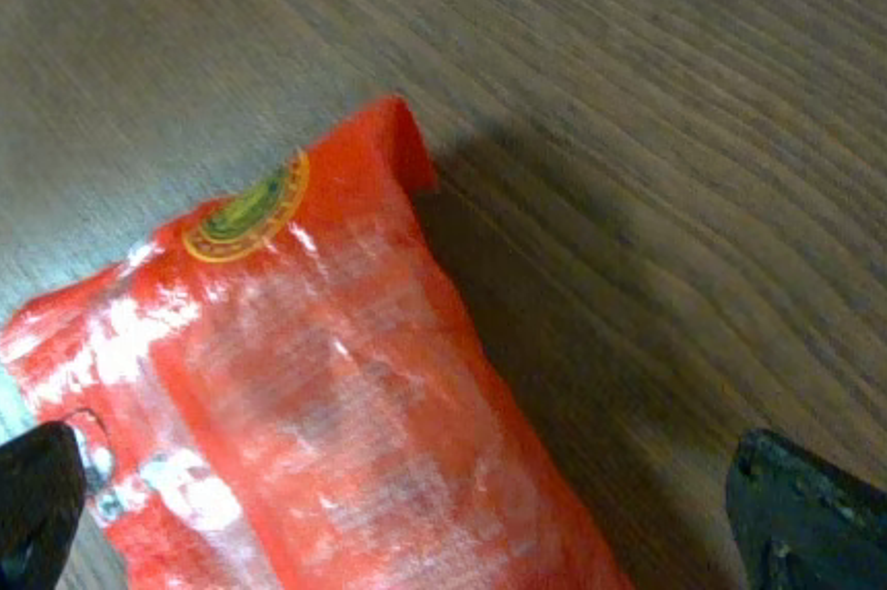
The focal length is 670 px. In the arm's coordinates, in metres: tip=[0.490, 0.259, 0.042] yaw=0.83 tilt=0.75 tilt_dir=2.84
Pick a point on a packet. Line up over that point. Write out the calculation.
Packet: pixel (306, 386)
Spot straight below the gripper: (424, 455)
Error right in the picture ≈ -0.021 m
Error up in the picture ≈ 0.009 m
Picture right, in the arm's axes = (cos(yaw), sin(yaw)) = (cos(0.83), sin(0.83)) = (0.675, 0.738)
Picture up, in the arm's axes = (-sin(yaw), cos(yaw)) = (-0.738, 0.675)
Move = error right * picture right + error up * picture up = -0.021 * (0.675, 0.738) + 0.009 * (-0.738, 0.675) = (-0.021, -0.009) m
New position = tip + move = (0.490, 0.259) + (-0.021, -0.009) = (0.469, 0.250) m
Distance to move = sqrt((-0.021)^2 + (-0.009)^2) = 0.023 m
Lined up already (within 0.02 m)? 0.023 >= 0.02, so no
